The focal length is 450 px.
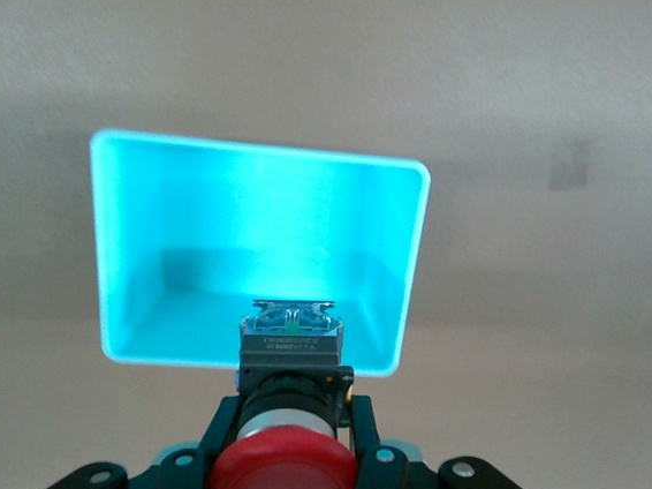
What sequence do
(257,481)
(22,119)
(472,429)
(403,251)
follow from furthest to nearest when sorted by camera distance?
(472,429)
(22,119)
(403,251)
(257,481)

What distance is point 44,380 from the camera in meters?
0.298

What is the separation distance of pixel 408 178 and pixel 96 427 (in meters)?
0.278

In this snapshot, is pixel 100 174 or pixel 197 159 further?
pixel 197 159

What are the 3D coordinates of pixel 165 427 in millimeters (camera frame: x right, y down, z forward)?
(-116, 131, 316)

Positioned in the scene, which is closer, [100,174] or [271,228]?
[100,174]

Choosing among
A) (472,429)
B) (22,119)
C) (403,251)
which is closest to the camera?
(403,251)

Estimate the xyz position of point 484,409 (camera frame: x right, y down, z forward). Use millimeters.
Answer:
(118, 124, 330)

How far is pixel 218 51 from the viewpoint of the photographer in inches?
9.59

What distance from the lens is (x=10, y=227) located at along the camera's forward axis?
266mm

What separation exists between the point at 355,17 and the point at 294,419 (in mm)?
211

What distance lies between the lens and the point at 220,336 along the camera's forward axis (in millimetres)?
252

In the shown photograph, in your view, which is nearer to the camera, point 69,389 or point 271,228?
point 271,228

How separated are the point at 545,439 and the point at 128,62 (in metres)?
0.388

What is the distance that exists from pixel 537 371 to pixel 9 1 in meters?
0.396

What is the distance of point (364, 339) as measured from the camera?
10.12 inches

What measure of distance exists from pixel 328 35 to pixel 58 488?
9.13 inches

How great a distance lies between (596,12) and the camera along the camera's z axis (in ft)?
0.822

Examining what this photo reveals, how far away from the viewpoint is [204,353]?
235 millimetres

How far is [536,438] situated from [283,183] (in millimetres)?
276

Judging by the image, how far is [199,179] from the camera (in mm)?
267

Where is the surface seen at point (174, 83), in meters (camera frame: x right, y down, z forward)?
(-0.084, -0.089, 0.247)

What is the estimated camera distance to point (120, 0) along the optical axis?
0.233 meters
